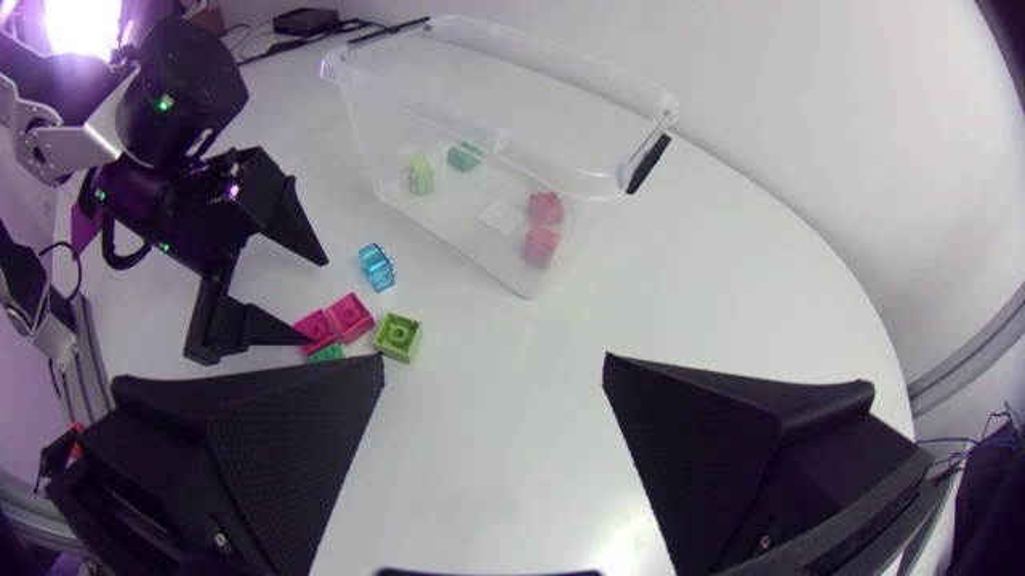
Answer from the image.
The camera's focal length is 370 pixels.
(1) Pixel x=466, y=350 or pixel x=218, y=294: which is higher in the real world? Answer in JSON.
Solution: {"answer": "pixel x=218, y=294"}
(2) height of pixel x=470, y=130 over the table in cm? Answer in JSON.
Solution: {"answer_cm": 17.1}
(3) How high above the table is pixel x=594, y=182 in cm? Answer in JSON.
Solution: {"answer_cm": 17.3}
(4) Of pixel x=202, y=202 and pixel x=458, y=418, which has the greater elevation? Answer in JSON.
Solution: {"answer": "pixel x=202, y=202"}
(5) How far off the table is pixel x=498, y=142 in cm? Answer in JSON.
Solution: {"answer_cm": 17.2}
